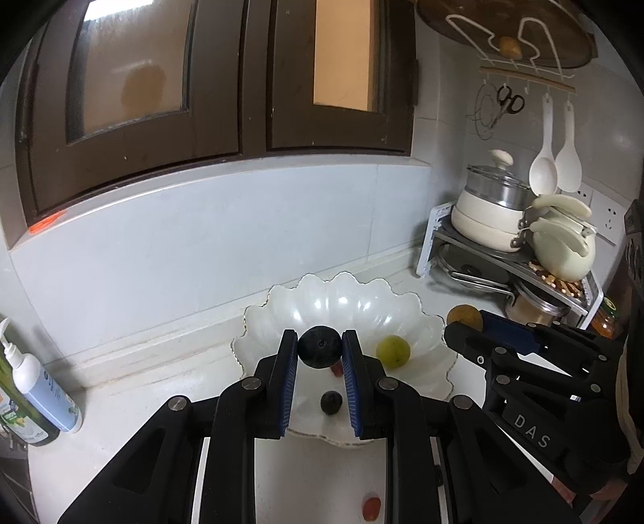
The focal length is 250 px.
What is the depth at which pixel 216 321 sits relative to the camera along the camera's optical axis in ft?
1.13

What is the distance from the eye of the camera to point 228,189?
0.28 m

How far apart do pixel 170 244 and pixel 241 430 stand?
0.28 m

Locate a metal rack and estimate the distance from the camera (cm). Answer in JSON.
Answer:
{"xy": [519, 257], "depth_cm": 36.6}

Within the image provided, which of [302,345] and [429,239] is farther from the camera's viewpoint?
[429,239]

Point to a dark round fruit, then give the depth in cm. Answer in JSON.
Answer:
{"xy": [320, 347], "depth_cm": 11.5}

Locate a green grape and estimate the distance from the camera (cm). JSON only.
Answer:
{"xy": [393, 351], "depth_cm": 30.6}

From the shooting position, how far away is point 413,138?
1.625ft

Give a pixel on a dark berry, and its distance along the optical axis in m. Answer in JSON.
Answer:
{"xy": [332, 402], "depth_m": 0.260}

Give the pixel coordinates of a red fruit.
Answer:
(370,508)

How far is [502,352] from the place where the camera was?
9.8 centimetres

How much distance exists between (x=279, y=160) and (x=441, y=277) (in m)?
0.45

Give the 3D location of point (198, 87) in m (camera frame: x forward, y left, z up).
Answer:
(0.236, 0.165, 0.252)

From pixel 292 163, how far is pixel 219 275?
7.36 inches

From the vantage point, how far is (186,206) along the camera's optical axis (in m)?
0.26

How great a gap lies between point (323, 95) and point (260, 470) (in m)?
0.55

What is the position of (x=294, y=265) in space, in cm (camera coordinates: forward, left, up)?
(39.7, 4.0, 1.3)

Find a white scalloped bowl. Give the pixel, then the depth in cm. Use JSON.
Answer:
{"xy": [281, 306], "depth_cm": 37.1}

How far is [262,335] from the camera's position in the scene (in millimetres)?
332

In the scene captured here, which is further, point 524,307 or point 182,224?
point 524,307

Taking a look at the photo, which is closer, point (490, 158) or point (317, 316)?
point (317, 316)

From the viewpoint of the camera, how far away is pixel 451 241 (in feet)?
1.43

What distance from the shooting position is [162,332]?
0.30 meters
